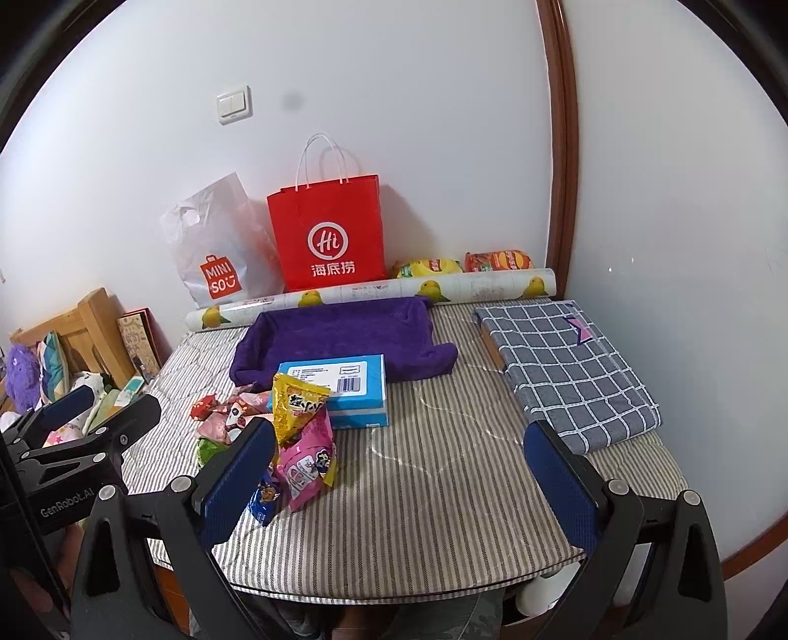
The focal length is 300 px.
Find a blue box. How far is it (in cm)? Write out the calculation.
Pixel: (357, 381)
Edges: (330, 358), (336, 429)
Apparent span = √((336 - 330)² + (429 - 358)²) = 71 px
True span ≈ 9.9 cm
Distance = focal length · true span / apparent span = 300 · 9.9 / 71 = 41.8 cm
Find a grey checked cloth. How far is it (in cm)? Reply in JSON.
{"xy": [570, 378], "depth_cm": 40.3}
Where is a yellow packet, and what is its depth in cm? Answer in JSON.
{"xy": [296, 403], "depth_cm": 33.0}
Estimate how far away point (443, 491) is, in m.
0.309
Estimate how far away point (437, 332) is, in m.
0.573
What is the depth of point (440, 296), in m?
0.622
